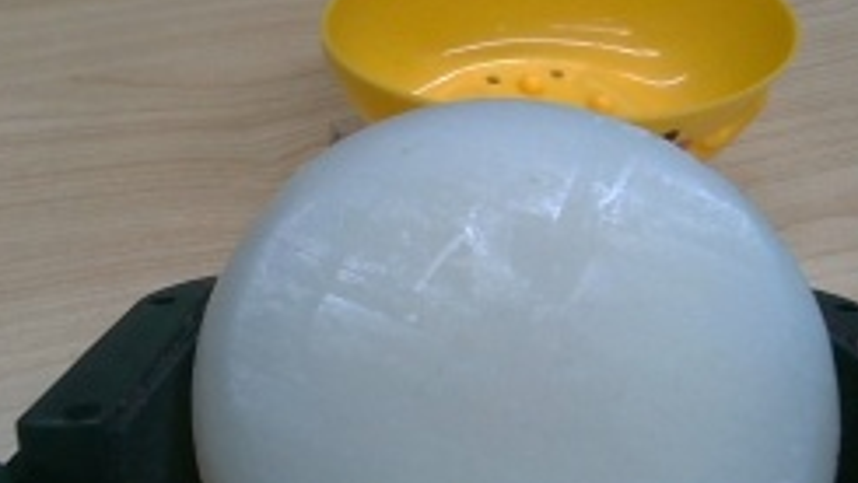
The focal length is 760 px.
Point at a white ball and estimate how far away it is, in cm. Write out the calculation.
Position in the image: (516, 411)
Opposite edges: (194, 402), (835, 402)
Size in the image = 835 - 194 = 641 px
Actual size ≈ 6.3 cm
Distance = focal length * actual size / size in the image = 760 * 6.3 / 641 = 7.5 cm
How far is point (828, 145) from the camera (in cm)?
26.1
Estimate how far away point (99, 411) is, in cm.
6.7
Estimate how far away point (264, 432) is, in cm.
7.0
